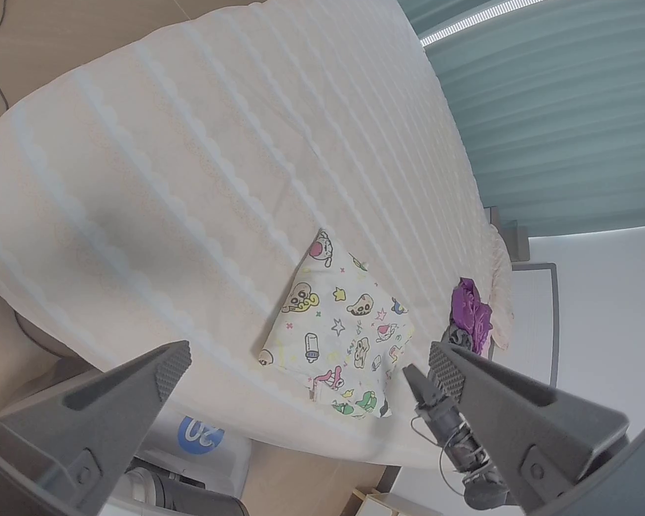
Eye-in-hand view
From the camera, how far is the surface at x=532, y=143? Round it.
about 128 cm
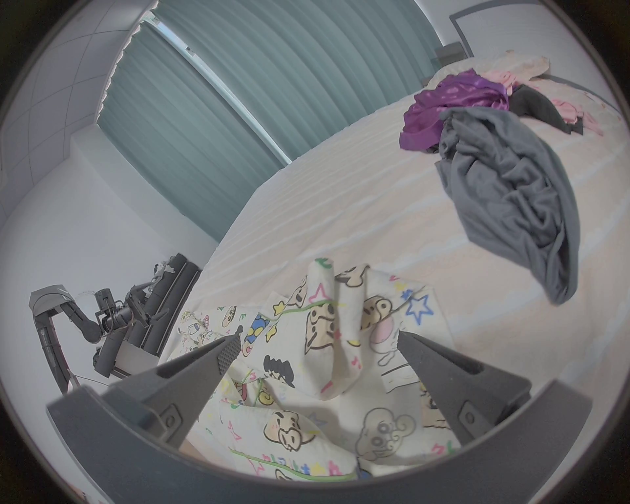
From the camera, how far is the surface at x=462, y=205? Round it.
about 14 cm
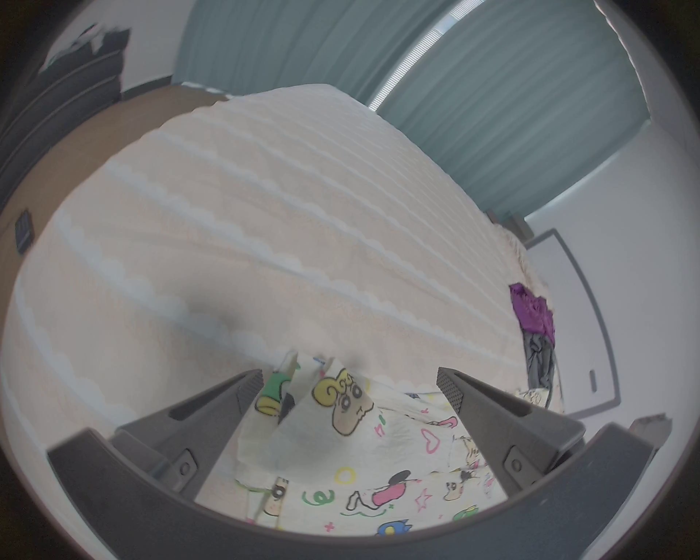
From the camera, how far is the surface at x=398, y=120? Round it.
about 103 cm
